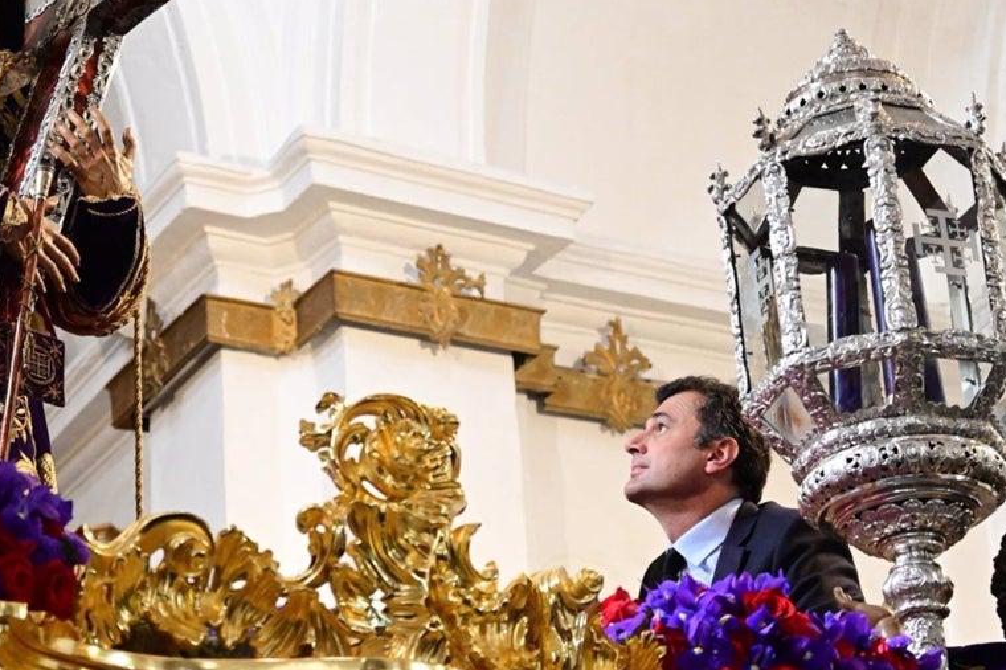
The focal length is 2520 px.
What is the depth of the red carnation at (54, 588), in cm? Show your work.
Endpoints: (60, 559), (50, 615)
Actual size ≈ 6.8 cm
Size in the image = √((60 - 50)² + (615 - 559)²) = 57 px
Depth = focal length × actual size / size in the image = 2520 × 6.8 / 57 = 300.6 cm
